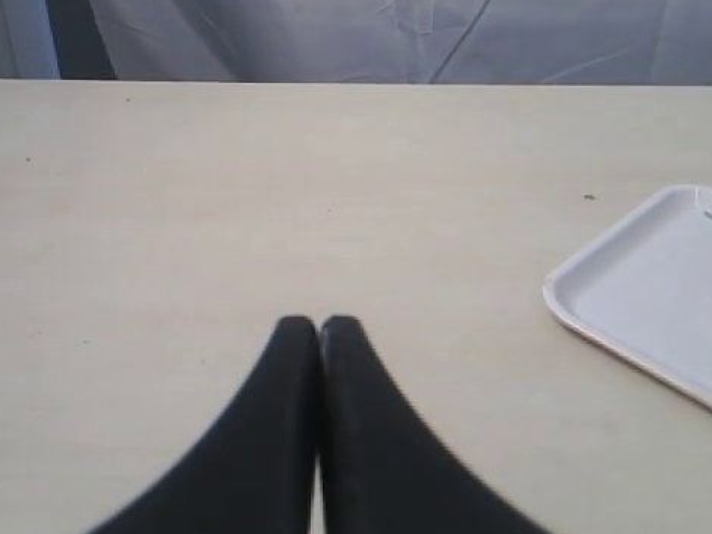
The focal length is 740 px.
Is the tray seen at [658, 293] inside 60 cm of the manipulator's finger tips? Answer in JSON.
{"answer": true}

